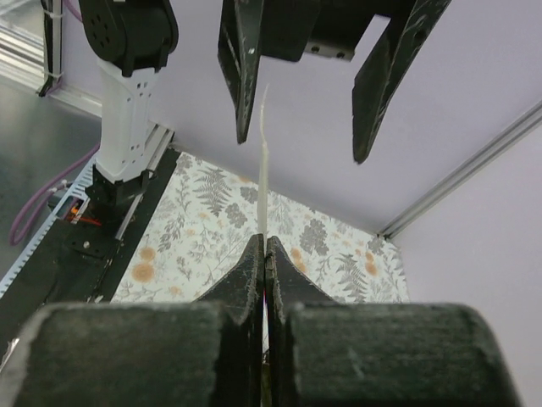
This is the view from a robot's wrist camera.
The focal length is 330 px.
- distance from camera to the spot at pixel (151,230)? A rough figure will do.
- The spot at pixel (151,230) has a depth from the camera of 68 centimetres.
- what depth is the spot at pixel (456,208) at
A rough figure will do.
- From where the picture was taken, the spot at pixel (456,208) is about 87 centimetres away.
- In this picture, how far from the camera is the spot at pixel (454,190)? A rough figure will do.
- From the lens, the spot at pixel (454,190) is about 90 centimetres away.
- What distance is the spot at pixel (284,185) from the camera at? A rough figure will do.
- Looking through the camera, the spot at pixel (284,185) is about 98 centimetres away.
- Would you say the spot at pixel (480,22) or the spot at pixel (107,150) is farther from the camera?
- From the camera's viewpoint, the farther of the spot at pixel (480,22) and the spot at pixel (107,150) is the spot at pixel (480,22).
